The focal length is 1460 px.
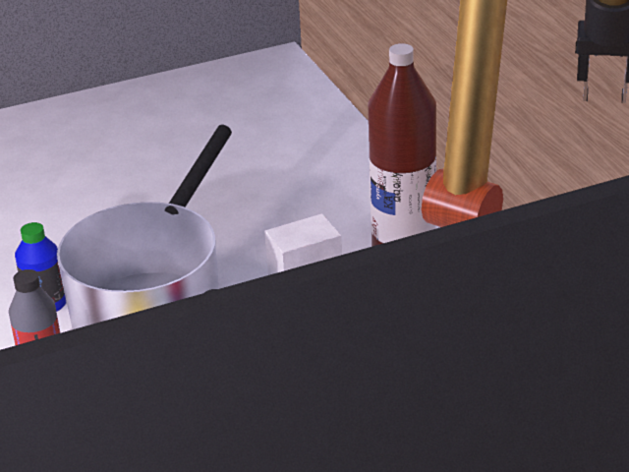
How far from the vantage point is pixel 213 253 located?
1831mm

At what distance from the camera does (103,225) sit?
75.66 inches

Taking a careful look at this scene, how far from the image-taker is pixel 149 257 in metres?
1.969

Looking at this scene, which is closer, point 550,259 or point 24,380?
point 24,380

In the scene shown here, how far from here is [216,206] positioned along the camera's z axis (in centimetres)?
212.1

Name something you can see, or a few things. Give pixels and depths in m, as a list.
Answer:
- bottle (41,261): 1.876 m

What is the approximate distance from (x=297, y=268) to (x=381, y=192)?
81.8 cm

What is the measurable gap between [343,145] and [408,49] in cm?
43.7

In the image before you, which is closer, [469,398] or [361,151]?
[469,398]

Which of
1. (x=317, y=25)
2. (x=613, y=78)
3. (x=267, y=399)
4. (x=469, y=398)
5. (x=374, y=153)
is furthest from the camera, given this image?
(x=317, y=25)

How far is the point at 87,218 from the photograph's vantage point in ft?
6.234

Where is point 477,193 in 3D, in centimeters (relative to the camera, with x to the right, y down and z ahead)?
(19.5, -5.1, 175.0)

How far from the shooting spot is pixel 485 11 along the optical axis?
1653mm

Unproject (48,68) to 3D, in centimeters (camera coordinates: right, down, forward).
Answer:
(-43.6, -27.5, 238.7)

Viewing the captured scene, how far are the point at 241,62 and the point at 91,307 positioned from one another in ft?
2.656

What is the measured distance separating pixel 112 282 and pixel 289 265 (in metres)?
0.255

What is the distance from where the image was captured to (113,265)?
196.0 centimetres

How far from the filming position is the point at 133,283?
196.4 centimetres
